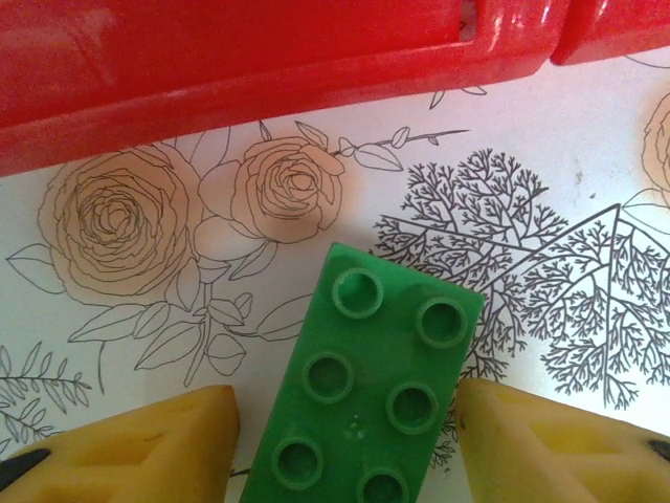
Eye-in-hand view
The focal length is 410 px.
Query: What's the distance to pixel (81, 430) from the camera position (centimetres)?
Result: Somewhere near 7.1cm.
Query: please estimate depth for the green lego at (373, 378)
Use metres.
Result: 0.076m or so.
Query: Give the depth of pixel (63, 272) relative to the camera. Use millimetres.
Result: That's 98mm.
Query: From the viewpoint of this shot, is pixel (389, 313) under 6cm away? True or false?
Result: False.
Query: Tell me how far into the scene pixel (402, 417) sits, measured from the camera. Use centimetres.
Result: Looks like 7.6cm.
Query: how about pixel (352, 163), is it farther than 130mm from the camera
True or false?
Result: False.
